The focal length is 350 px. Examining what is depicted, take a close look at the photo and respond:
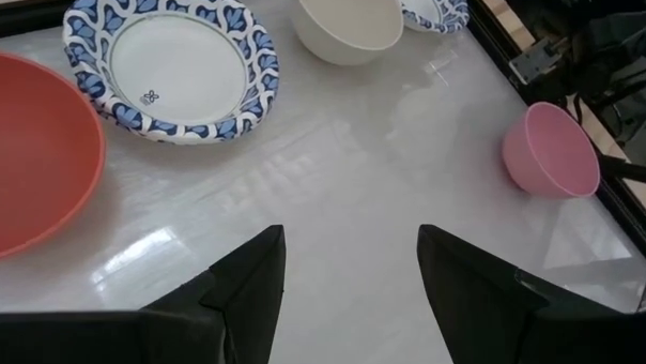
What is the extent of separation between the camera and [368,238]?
0.391 meters

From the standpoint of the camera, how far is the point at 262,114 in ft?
1.117

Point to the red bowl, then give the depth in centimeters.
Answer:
(18, 156), 27.1 centimeters

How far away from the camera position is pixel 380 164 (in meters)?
0.440

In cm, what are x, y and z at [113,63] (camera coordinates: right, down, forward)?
(-19.6, -11.1, 32.0)

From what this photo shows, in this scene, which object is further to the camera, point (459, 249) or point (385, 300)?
point (385, 300)

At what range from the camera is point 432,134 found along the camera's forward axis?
0.504 metres

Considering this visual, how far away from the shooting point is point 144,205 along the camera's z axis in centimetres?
30.7

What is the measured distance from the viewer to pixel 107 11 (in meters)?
0.309

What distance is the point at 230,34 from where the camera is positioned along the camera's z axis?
0.376 metres

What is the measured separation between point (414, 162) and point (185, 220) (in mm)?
298

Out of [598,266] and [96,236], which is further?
[598,266]

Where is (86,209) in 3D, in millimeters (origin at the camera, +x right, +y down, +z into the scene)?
(-200, 23, 287)

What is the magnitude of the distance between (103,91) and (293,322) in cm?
25.8

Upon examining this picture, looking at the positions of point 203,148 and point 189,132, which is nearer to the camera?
point 189,132

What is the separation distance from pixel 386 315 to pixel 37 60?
1.380 feet

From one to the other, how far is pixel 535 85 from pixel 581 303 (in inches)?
26.58

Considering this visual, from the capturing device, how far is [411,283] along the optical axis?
39.3 cm
